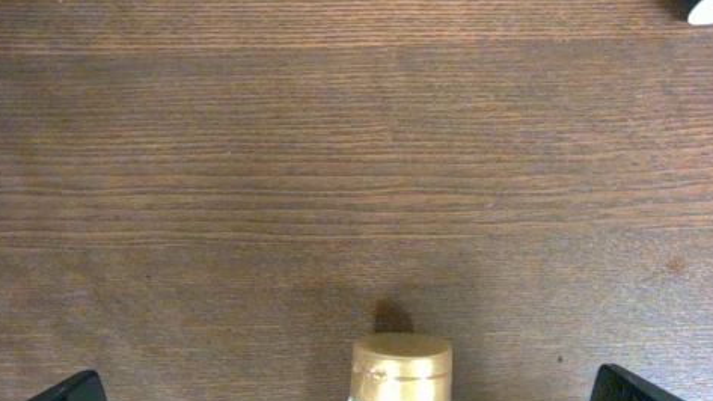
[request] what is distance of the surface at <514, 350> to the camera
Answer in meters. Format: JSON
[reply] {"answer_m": 0.258}
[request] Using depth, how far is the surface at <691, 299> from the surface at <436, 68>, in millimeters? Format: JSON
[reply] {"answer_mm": 186}
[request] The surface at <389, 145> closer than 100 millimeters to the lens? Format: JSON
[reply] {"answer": false}
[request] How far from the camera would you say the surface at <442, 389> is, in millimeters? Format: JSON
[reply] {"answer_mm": 220}
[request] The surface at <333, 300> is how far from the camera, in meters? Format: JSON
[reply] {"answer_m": 0.258}
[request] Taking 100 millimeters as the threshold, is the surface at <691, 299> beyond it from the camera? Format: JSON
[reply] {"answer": true}
